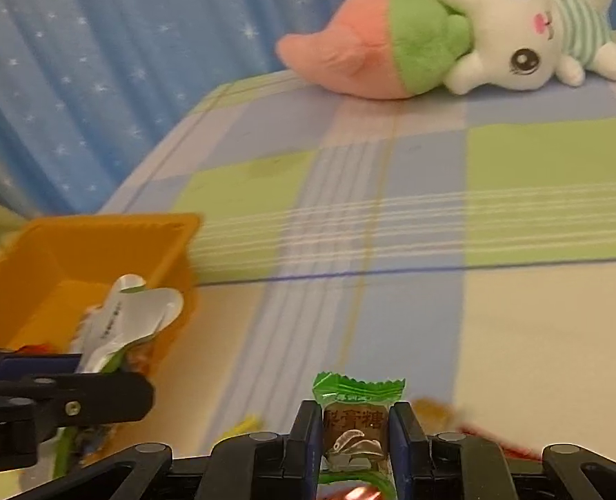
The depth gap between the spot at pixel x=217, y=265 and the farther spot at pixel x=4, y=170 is 726 mm.
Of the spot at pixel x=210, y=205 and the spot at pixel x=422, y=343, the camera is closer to the spot at pixel x=422, y=343.
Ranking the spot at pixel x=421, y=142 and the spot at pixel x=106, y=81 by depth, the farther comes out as the spot at pixel x=106, y=81.
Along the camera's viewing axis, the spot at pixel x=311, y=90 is 638 mm out.
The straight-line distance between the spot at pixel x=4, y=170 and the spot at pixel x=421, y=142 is 1128 mm.
